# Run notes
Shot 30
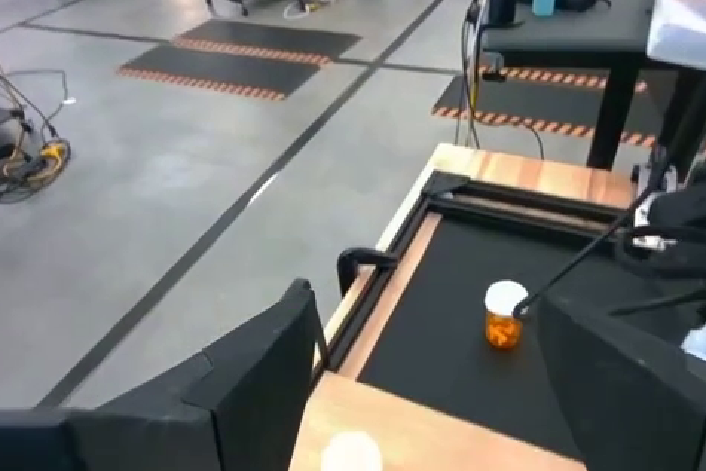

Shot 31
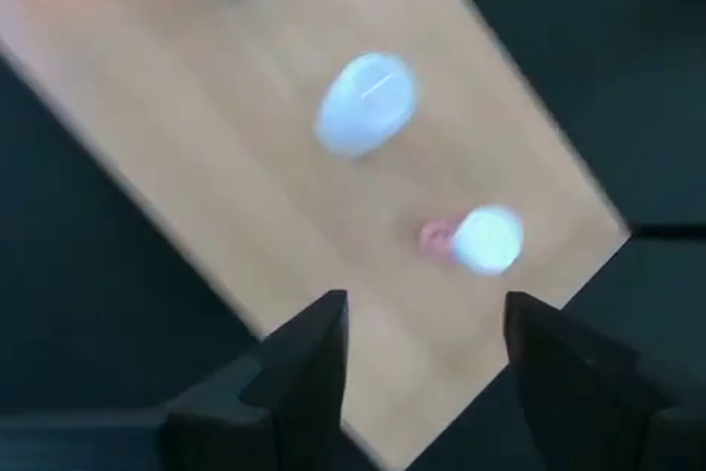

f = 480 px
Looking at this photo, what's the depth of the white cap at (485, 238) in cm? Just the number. 19.6
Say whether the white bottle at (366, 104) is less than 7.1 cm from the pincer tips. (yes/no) no
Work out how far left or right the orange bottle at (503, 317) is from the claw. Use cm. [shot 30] right 11.3
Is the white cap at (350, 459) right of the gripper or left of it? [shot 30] left
